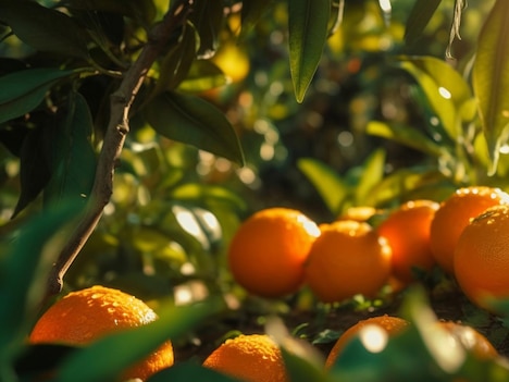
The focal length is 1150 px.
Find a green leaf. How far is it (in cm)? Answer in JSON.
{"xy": [71, 153], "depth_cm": 77.0}
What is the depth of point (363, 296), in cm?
89.4
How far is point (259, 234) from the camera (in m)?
0.921
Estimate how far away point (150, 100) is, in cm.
84.1
